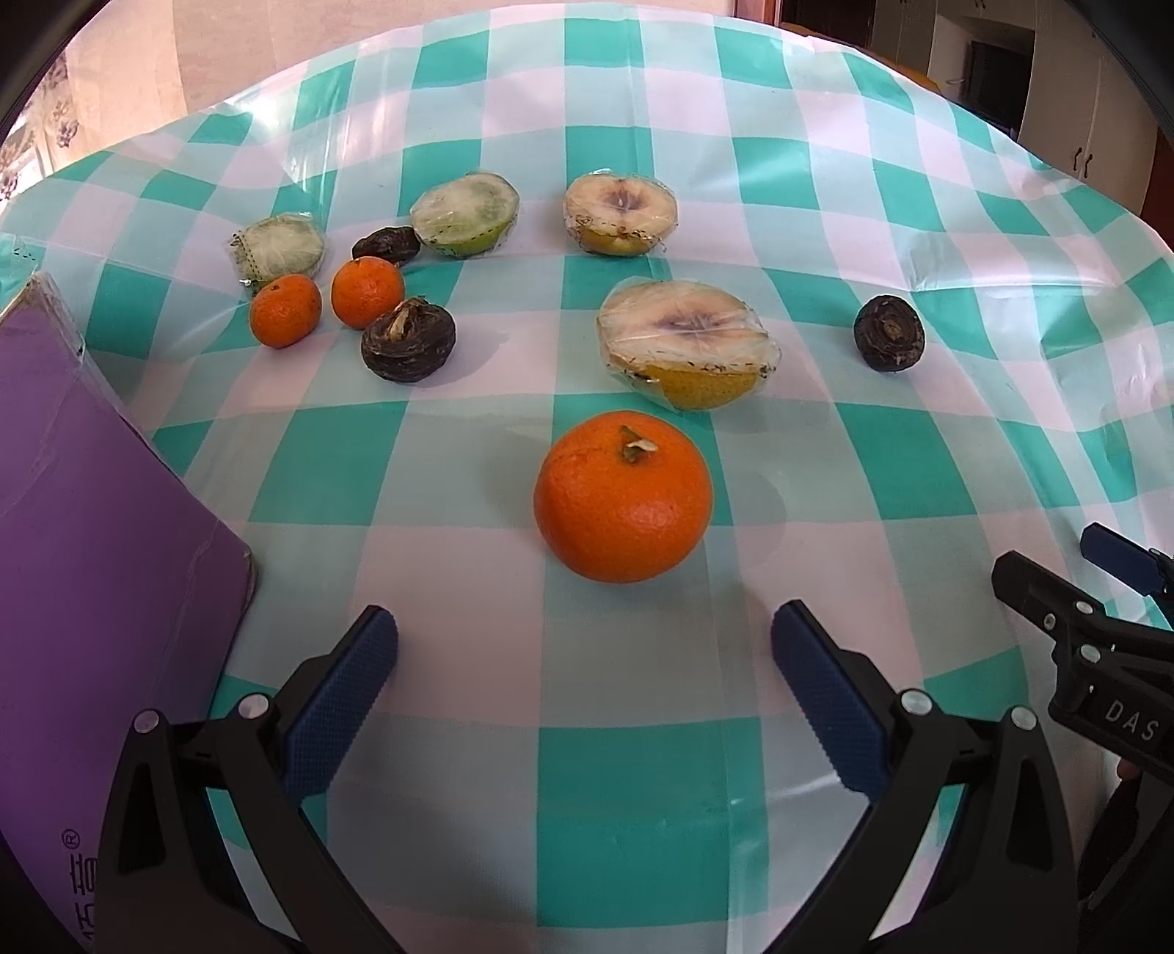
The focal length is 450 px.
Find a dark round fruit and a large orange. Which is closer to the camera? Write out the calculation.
Dark round fruit: pixel (890, 336), depth ≈ 16.7 cm
Large orange: pixel (625, 488), depth ≈ 9.9 cm
Compare the depths: 9.9 < 16.7
Closer: large orange
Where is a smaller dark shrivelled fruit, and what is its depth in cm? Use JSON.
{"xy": [405, 343], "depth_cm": 15.7}
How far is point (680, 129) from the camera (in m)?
0.228
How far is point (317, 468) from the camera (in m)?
0.147
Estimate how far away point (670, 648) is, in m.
0.111
